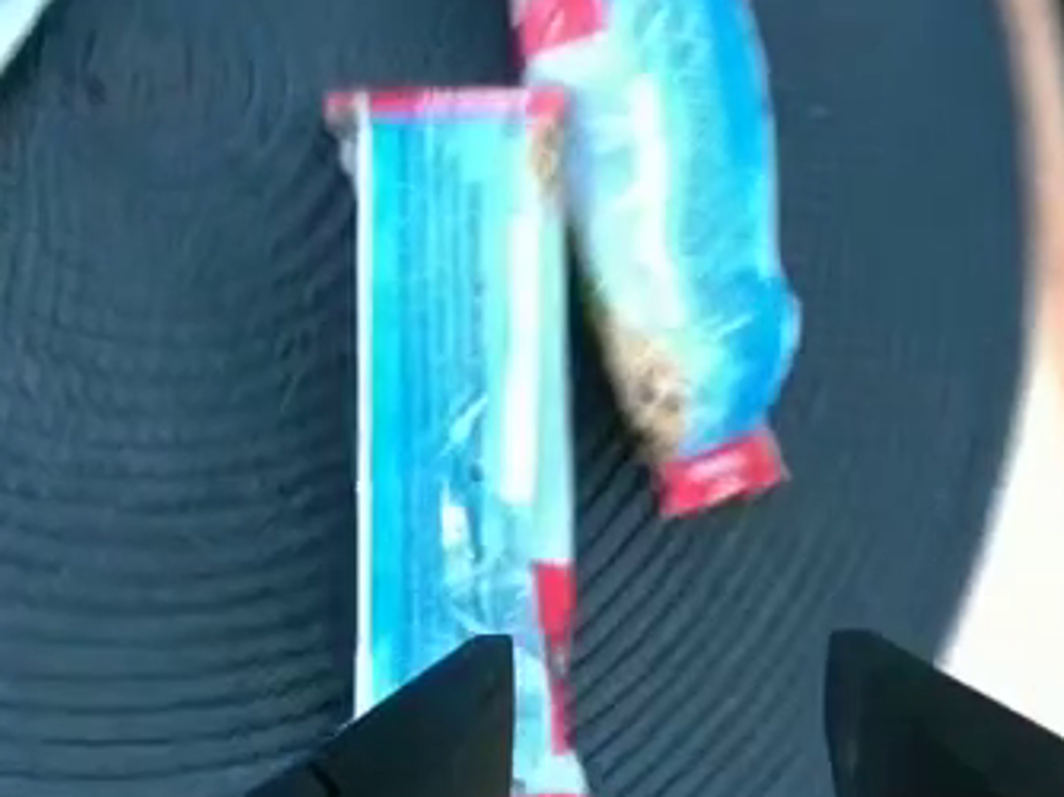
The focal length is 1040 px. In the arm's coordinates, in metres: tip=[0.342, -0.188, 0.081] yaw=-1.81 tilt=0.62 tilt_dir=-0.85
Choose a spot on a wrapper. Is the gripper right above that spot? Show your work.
Wrapper: pixel (466, 521)
Going straight down, the gripper lands at: (467, 674)
Offset right in the image ≈ -0.007 m
Offset up in the image ≈ 0.024 m
Image right, in the arm's axes = (cos(yaw), sin(yaw)) = (cos(-1.81), sin(-1.81)) = (-0.237, -0.972)
Image up, in the arm's axes = (-sin(yaw), cos(yaw)) = (0.972, -0.237)
Move = offset right × image right + offset up × image up = -0.007 × (-0.237, -0.972) + 0.024 × (0.972, -0.237) = (0.025, 0.001) m
New position = tip + move = (0.342, -0.188) + (0.025, 0.001) = (0.367, -0.187) m
Distance to move = √(0.025² + 0.001²) = 0.025 m
Lined up (within 0.02 m)? 0.025 ≥ 0.02, so no
